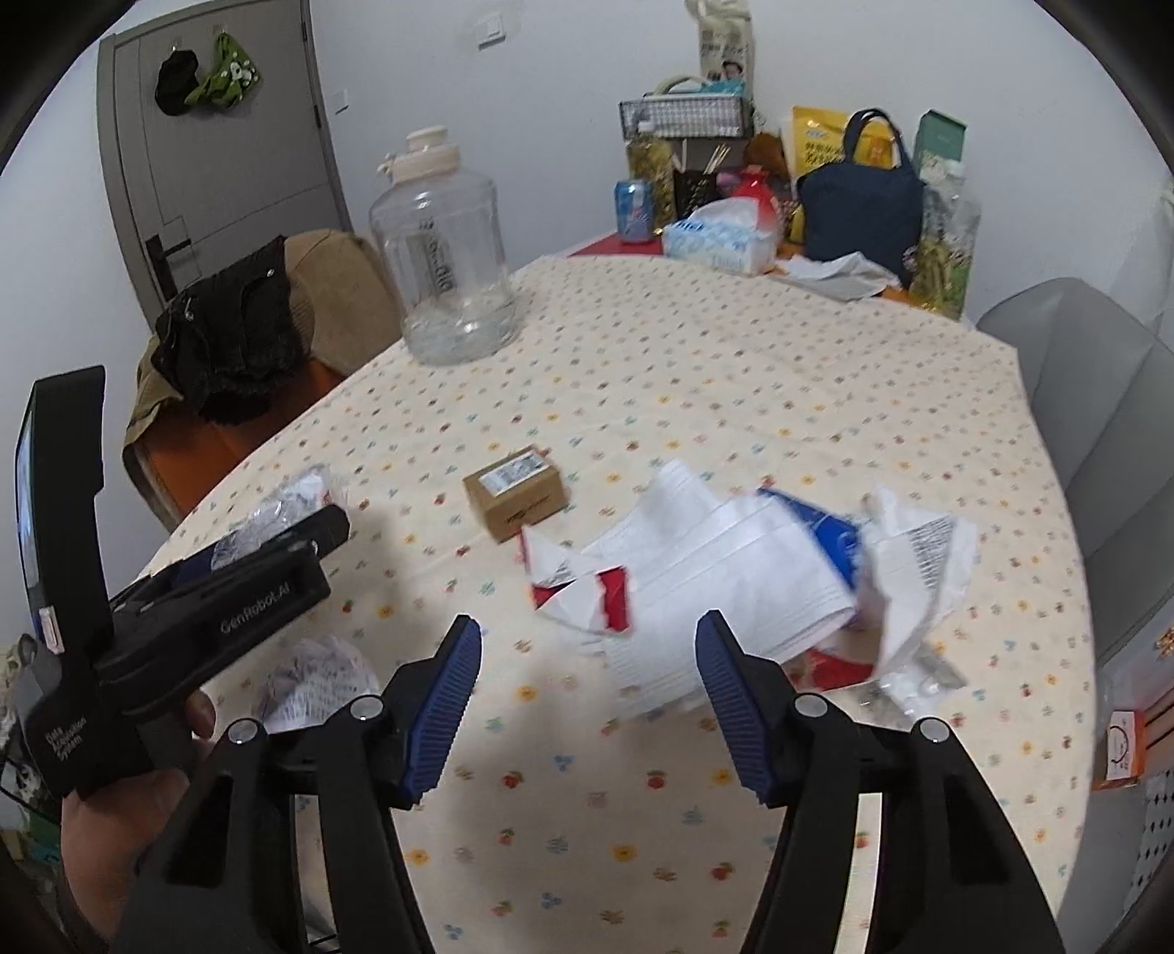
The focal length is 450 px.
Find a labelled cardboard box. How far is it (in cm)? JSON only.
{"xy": [518, 492], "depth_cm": 22.6}
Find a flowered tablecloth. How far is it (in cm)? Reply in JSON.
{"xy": [734, 382], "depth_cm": 32.7}
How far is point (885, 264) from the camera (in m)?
0.488
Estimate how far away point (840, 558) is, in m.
0.179
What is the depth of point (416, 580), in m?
0.225
